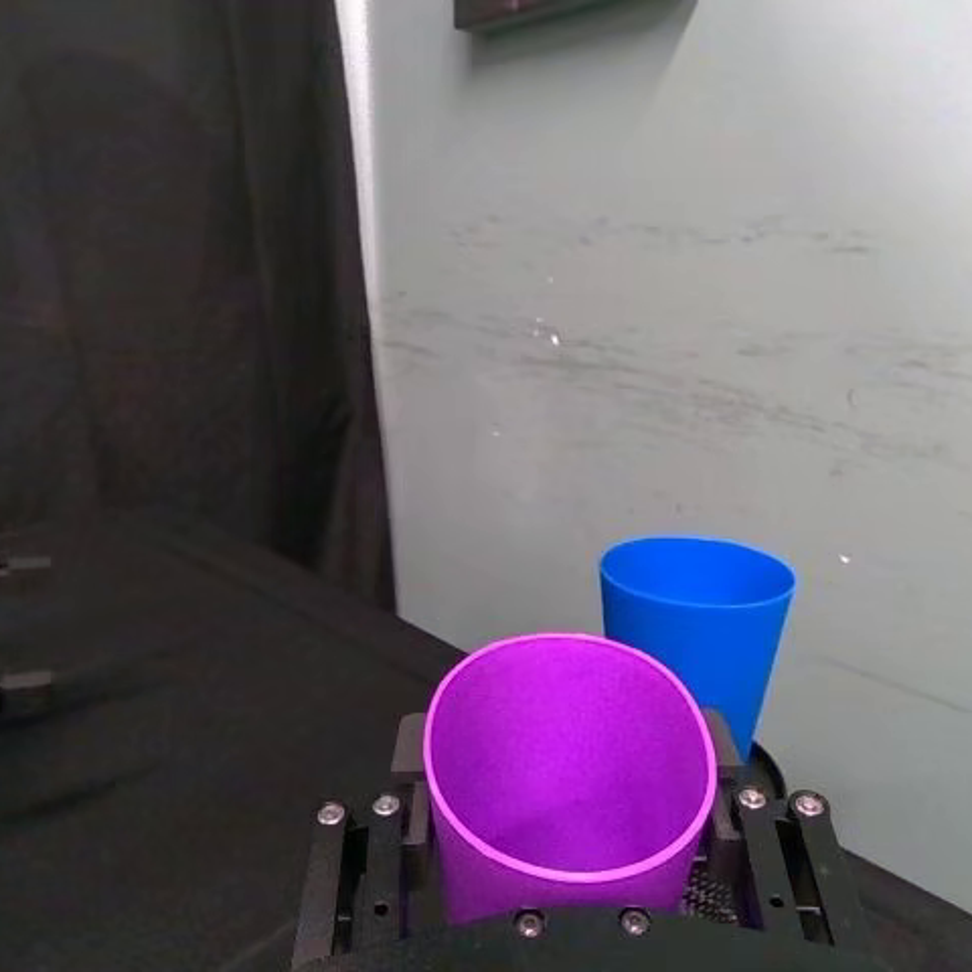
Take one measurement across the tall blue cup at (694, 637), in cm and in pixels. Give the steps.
Real size ≈ 5.6 cm
Opposite edges: (603, 613), (777, 660)
Apparent size = sqrt((777 - 603)^2 + (660 - 613)^2) = 180 px
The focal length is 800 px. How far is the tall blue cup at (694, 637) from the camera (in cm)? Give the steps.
Depth = focal length * real size / apparent size = 800 * 5.6 / 180 = 24.9 cm
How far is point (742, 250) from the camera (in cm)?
64.1
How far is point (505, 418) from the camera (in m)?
0.889
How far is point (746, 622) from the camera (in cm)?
23.5
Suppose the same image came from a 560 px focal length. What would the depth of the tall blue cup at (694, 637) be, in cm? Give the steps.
Depth = focal length * real size / apparent size = 560 * 5.6 / 180 = 17.4 cm
